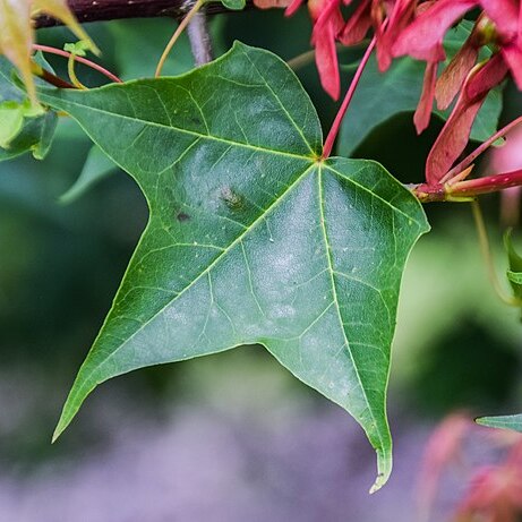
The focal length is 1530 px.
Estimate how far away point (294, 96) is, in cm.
30.6
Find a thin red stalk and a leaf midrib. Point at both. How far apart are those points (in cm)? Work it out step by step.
Thin red stalk: at (347, 101), depth ≈ 29.5 cm
Leaf midrib: at (335, 297), depth ≈ 29.9 cm
Gap across the image ≈ 3.8 cm
Depth gap = 29.9 − 29.5 = 0.4 cm
Straight-line distance = √(gap across the image² + depth gap²) = √(3.8² + 0.4²) = 3.8 cm
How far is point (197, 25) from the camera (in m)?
0.350
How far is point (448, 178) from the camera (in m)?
0.300
